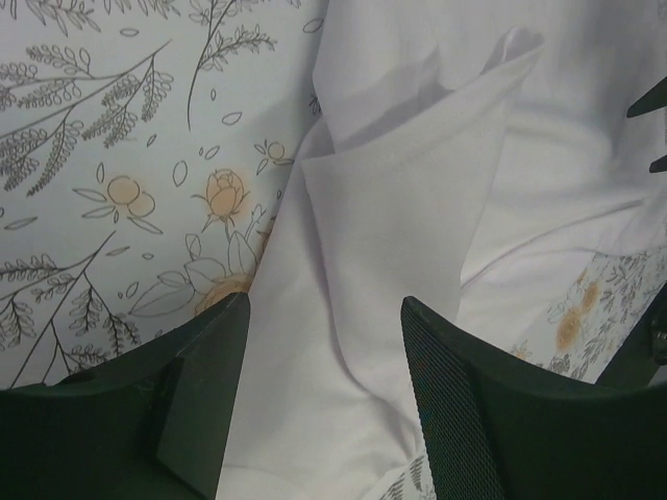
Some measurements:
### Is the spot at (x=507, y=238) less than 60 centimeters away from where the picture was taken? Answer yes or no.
yes

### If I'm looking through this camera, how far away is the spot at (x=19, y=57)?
12.4 centimeters or so.

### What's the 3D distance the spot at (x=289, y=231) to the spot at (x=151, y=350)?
About 10.4 centimeters apart.

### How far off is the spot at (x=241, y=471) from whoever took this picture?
Somewhere near 20.2 centimeters.

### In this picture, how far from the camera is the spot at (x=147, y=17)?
14.1 centimeters, roughly.

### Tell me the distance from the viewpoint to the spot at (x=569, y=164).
Estimated at 31.4 centimeters.

